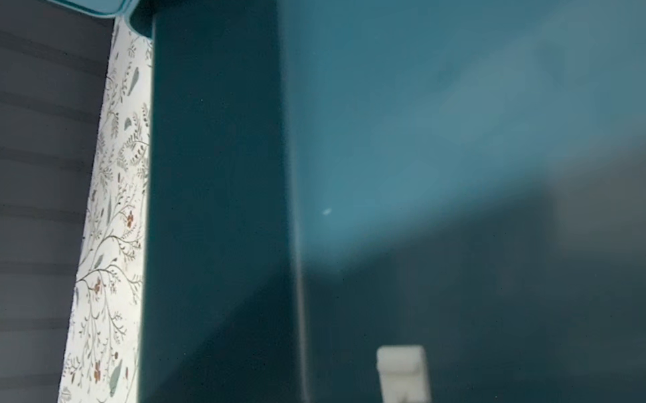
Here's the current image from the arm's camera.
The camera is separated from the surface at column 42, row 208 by 22.6 in.
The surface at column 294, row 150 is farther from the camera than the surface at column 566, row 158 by 3.8 in.
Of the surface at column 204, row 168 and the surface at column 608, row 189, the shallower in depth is the surface at column 608, row 189.
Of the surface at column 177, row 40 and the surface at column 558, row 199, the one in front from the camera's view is the surface at column 558, row 199.
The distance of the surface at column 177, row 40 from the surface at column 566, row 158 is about 5.8 in.
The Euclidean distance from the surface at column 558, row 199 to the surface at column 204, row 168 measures 4.9 in.
